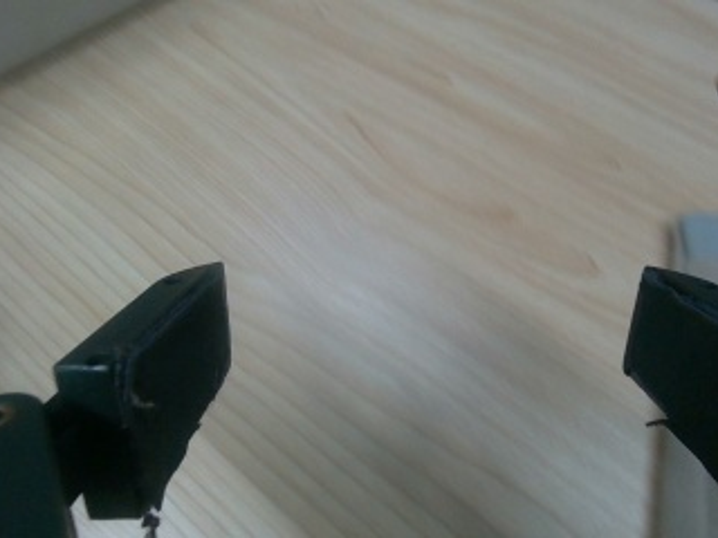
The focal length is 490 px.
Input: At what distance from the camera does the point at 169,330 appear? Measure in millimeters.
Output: 73 mm
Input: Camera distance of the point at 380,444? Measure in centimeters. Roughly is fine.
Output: 16 cm
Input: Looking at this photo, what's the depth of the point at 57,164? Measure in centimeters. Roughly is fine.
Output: 23 cm
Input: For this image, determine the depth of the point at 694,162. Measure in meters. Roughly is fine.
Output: 0.23 m
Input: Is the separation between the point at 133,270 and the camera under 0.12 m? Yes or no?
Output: No
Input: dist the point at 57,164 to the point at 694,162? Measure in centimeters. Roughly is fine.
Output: 31 cm
